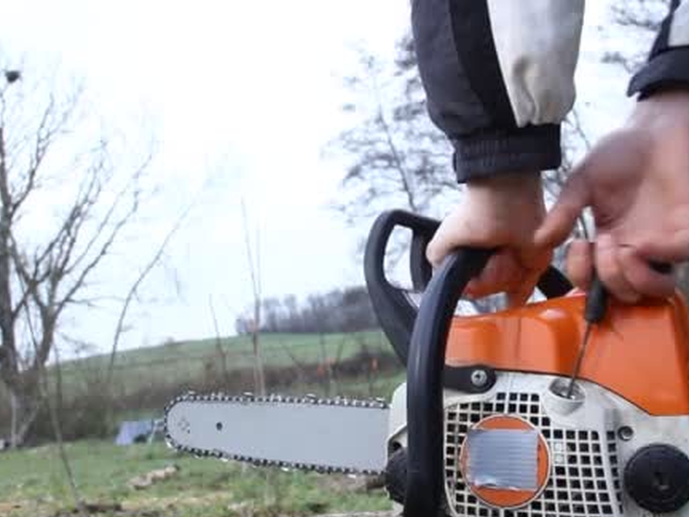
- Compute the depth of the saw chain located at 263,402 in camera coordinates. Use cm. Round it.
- Its depth is about 192 cm.
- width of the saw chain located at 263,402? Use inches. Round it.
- Somewhere near 4 in.
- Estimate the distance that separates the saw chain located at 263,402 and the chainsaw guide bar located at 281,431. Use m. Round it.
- Around 0.04 m, point to point.
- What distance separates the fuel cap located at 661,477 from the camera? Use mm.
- Somewhere near 1389 mm.
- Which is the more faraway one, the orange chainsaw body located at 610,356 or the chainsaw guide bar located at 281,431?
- The more distant is the chainsaw guide bar.
